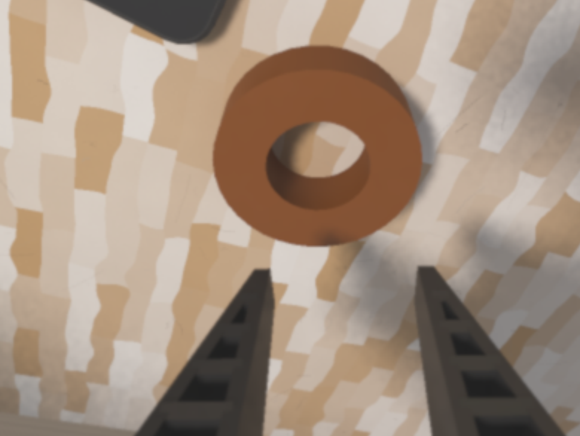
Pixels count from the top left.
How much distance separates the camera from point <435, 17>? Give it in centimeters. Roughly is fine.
15
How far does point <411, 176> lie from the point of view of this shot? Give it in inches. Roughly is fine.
6
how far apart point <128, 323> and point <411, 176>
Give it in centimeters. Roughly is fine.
14
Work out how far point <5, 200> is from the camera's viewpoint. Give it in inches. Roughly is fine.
8
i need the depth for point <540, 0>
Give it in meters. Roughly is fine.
0.14
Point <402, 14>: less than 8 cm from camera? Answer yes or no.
No.
